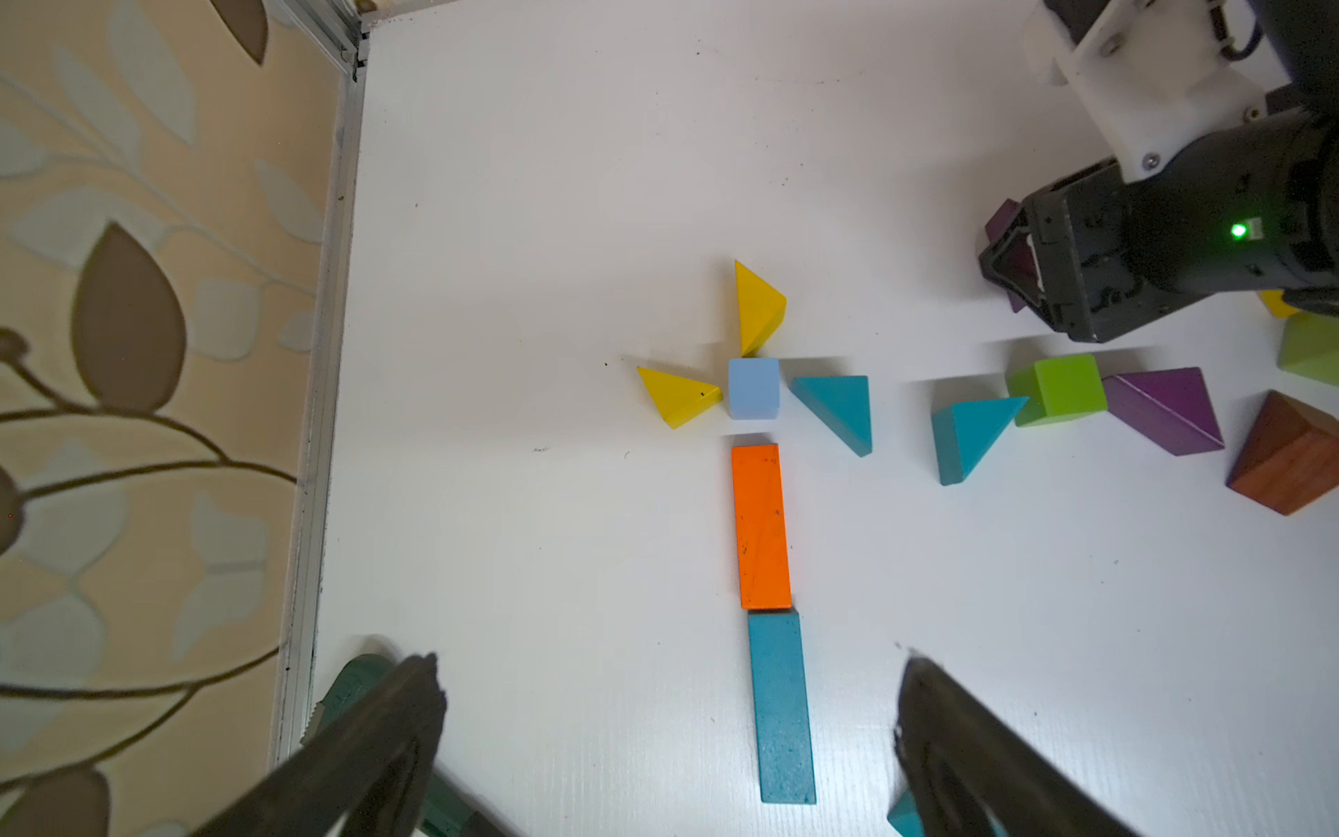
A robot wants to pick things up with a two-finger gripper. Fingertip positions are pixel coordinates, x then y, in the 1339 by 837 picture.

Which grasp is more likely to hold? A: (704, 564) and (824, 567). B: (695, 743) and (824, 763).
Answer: A

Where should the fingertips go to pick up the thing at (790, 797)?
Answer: [[726, 611], [815, 605]]

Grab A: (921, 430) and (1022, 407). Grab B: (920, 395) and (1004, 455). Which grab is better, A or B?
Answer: B

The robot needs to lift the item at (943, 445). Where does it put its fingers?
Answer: [[921, 401], [995, 458]]

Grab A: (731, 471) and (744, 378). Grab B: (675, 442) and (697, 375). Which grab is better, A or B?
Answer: B

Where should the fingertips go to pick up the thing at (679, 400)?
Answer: [[669, 444], [688, 370]]

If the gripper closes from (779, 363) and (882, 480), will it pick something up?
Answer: No

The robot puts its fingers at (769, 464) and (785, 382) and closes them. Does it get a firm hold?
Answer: No

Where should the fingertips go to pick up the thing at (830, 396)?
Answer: [[812, 435], [871, 375]]

